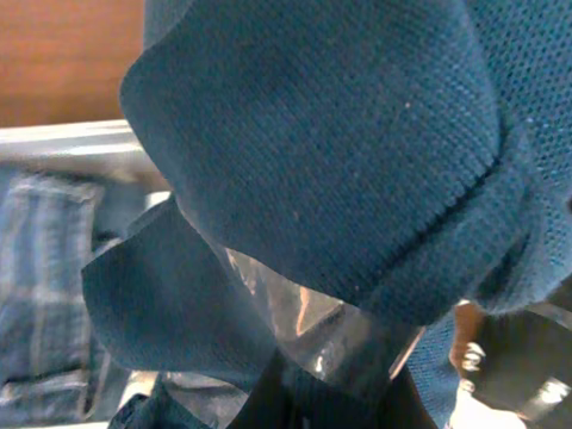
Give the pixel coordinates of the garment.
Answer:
(327, 155)

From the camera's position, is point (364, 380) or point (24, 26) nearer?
point (364, 380)

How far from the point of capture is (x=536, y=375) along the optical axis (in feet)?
0.94

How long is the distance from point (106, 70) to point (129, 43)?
4.1cm

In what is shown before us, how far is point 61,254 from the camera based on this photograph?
344 millimetres

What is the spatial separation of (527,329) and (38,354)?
0.41m

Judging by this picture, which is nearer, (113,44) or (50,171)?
(50,171)

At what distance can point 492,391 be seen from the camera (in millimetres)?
296

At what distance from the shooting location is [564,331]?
28.4 centimetres

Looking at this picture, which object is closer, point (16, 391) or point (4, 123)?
point (16, 391)

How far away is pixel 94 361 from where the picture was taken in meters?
0.35

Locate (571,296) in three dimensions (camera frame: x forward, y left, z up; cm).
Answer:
(28.6, -22.3, -6.4)

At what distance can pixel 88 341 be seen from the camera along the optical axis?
357 millimetres

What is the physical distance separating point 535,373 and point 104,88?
0.51m

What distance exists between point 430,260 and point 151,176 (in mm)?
371

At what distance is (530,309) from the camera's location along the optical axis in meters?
0.29

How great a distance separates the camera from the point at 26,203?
0.34 m

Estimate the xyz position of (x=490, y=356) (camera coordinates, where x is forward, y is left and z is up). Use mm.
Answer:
(301, -165, -115)
